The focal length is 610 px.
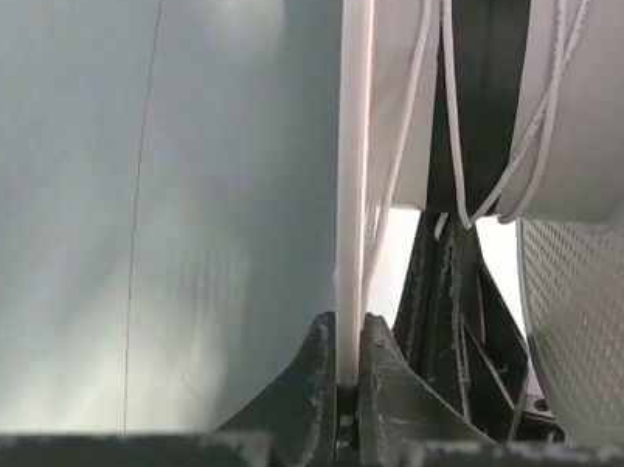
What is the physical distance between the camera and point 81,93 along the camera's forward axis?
12.4cm

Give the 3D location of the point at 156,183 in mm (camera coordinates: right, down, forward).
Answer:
(-36, -11, 144)

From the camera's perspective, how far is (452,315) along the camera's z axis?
0.190 m

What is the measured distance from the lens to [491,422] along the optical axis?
7.80 inches

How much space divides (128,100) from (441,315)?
113 mm

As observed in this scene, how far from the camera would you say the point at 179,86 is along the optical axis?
14.8 cm

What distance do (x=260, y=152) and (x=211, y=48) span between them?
1.35 inches

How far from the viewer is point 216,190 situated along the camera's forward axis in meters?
0.164

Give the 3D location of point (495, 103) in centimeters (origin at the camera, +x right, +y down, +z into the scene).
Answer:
(5.3, -3.8, 17.4)

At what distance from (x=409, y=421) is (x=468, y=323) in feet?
0.389

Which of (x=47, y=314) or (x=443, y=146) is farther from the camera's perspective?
(x=443, y=146)

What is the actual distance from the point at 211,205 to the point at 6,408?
0.228 ft

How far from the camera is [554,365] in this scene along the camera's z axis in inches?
7.65

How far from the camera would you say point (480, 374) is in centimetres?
19.6

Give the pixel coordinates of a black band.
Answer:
(485, 33)

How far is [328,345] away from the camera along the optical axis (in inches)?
4.55

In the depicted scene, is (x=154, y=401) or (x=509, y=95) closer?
(x=154, y=401)

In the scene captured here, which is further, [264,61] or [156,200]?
[264,61]
